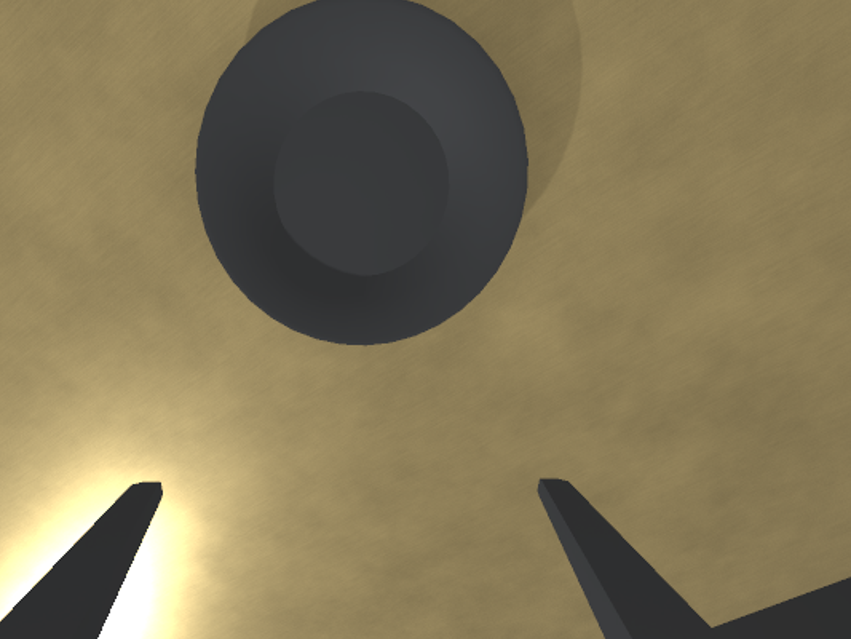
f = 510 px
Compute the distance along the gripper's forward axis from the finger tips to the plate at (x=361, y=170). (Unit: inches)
6.3 in.
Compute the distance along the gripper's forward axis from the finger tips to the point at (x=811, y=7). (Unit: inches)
6.3 in.
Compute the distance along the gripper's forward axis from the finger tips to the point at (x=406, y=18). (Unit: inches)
5.7 in.
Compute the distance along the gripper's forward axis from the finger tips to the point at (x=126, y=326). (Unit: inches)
6.6 in.
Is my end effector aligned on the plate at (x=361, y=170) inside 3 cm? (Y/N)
N.
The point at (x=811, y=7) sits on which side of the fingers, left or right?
Right.
